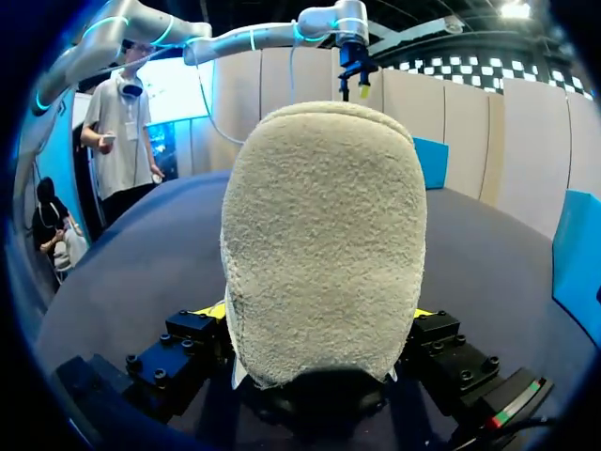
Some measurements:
Question: Depth estimate for the point at (412, 129), please. (Unit: m)
Answer: 1.93 m.

Question: What is the distance between the point at (192, 158) and the point at (234, 80), measured point to point in m?
Answer: 0.87 m.

Question: The point at (457, 217) and the point at (459, 182): which one is nearer to the camera?
Answer: The point at (457, 217).

Question: Tell me how far into the scene the point at (384, 120) sits, measured from the camera. (Unit: m)
Answer: 0.05 m.

Question: Can you tell how far the point at (234, 80) is from the camera in m?
Answer: 1.36 m.

Question: the depth at the point at (473, 160) in m?
Answer: 1.71 m.

Question: what depth is the point at (192, 158) at
(Unit: m)
Answer: 1.59 m.

Question: Q: distance between the point at (473, 160) and the point at (384, 120) in m?
Answer: 2.67 m.

